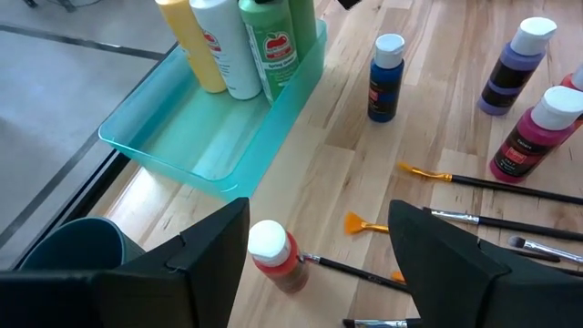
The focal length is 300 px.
**Question:** In a NumPy image array indexed as img[row, col] with row 0 at the top, is the row index of the green bottle at x=266, y=15 larger than that of the yellow bottle at x=211, y=80?
(A) yes
(B) no
**Answer:** (B)

**Question:** Suppose the green bottle at x=266, y=15 and the white cap at x=389, y=45 swapped positions. From the camera's view, which side of the white cap at x=389, y=45 would the green bottle at x=266, y=15 sit on, left or right?
(A) left
(B) right
**Answer:** (B)

**Question:** A curtain is lowered over the photo from its top edge. Which of the yellow bottle at x=211, y=80 or the green bottle at x=266, y=15 gets covered first?
(A) the yellow bottle
(B) the green bottle
**Answer:** (B)

**Question:** If the wrist camera were aimed at the white cap at x=389, y=45, which way should it pan to aim at the yellow bottle at x=211, y=80, left or right?
(A) left
(B) right
**Answer:** (A)

**Question:** Is a left pan the correct fix for the blue bottle at x=387, y=64 being off-centre?
(A) yes
(B) no
**Answer:** (B)

**Question:** From the wrist camera's view, which side of the pink bottle at x=545, y=127 faces toward the gripper: left or right?
(A) right
(B) left
**Answer:** (B)

